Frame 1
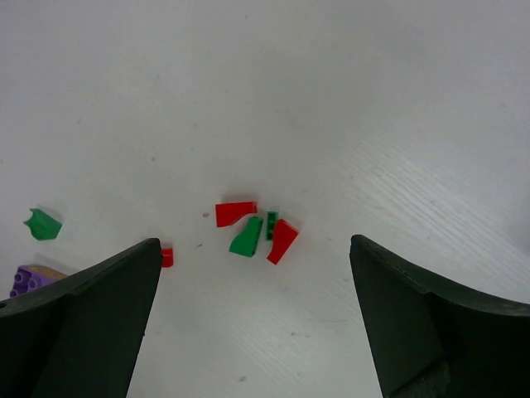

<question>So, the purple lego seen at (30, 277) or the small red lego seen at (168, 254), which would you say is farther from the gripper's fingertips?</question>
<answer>purple lego</answer>
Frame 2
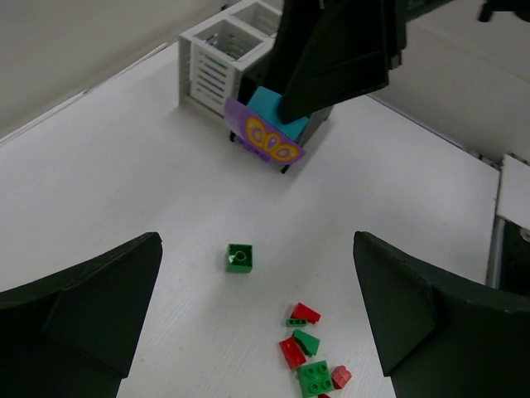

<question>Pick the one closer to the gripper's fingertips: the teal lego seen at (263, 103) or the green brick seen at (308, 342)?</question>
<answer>teal lego</answer>
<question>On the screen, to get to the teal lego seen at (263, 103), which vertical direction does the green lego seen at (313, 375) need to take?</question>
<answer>up</answer>
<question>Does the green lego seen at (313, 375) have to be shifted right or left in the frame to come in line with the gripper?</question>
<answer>left</answer>
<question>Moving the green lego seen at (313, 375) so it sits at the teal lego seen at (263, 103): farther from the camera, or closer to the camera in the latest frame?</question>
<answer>closer</answer>
